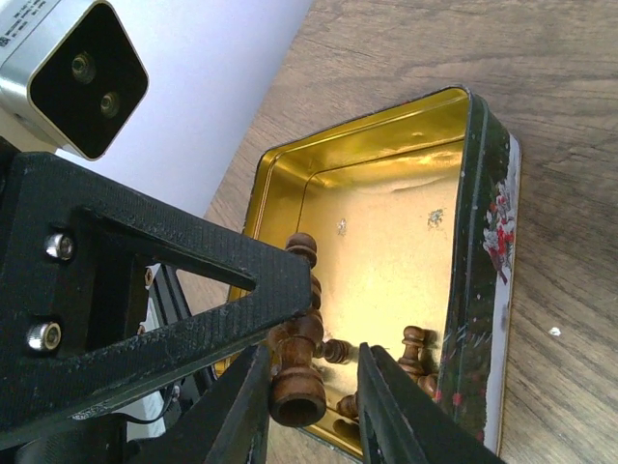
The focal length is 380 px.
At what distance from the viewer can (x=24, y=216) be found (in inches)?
3.37

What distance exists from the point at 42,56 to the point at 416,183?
0.195 metres

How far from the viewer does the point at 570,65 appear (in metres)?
0.188

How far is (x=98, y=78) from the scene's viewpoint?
0.421 feet

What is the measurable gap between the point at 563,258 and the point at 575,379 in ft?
0.167

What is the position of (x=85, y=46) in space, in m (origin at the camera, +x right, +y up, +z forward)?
(-0.071, 0.059, 0.119)

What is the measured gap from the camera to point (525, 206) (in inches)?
7.30

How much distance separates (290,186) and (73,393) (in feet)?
0.787

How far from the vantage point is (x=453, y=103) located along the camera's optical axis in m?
0.182

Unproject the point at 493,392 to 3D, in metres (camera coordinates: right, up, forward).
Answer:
(0.082, -0.071, 0.165)

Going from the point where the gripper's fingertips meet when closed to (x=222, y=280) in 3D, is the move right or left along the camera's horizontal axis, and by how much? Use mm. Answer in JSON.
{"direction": "left", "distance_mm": 28}

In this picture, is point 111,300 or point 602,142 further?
point 602,142

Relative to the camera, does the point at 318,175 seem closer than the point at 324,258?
No

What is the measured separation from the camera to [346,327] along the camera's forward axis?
248mm

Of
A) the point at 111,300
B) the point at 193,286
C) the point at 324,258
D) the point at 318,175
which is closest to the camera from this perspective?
the point at 111,300

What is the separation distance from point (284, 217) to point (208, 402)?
243 mm

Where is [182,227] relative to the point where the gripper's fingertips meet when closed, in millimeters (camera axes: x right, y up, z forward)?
(-35, 36, 5)

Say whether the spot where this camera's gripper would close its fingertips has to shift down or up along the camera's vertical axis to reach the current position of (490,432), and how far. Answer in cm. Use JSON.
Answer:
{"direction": "down", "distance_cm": 5.2}

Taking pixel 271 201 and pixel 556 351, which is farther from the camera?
pixel 271 201

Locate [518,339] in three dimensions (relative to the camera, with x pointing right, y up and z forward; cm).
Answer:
(9.7, -5.0, 17.2)

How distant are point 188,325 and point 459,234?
109 mm

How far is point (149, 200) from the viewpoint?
0.324 feet

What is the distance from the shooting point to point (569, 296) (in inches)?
6.37

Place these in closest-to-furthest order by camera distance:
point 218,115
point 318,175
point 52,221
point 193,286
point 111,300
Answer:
point 52,221
point 111,300
point 318,175
point 193,286
point 218,115

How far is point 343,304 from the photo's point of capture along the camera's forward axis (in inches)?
10.05

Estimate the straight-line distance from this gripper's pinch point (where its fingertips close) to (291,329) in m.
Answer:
0.015

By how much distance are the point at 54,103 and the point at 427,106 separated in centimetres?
15.9
